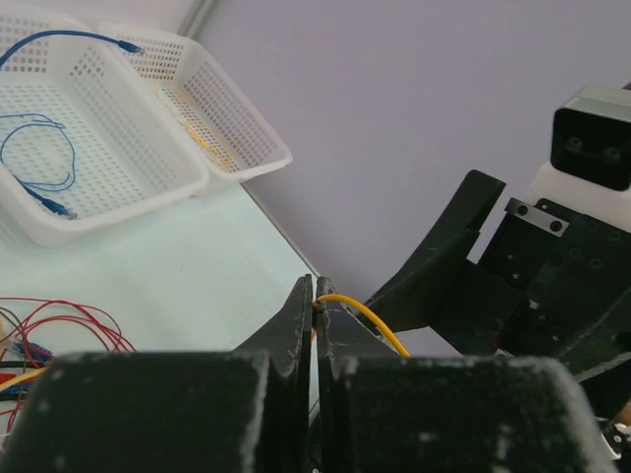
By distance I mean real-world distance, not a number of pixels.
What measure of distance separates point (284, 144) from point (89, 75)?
36.8 cm

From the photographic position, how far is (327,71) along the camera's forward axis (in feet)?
2.45

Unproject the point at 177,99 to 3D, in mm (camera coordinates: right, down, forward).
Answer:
(-307, -306, 835)

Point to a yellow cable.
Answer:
(357,304)

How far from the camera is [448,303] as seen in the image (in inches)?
9.38

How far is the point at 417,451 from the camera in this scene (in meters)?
0.03

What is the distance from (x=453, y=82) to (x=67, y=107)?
0.64 metres

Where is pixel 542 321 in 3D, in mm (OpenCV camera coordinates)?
(120, 44, 205)

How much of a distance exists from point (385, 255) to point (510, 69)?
0.41 metres

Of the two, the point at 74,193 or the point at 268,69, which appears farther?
the point at 268,69

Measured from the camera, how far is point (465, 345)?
0.23 meters

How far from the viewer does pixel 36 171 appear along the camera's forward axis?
20.37 inches

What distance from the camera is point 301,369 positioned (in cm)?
6.6

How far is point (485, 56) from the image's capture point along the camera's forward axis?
2.065ft

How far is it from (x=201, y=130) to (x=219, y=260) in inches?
13.13

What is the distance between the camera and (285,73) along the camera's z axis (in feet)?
2.57

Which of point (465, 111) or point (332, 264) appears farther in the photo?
point (332, 264)

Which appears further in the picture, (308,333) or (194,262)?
(194,262)
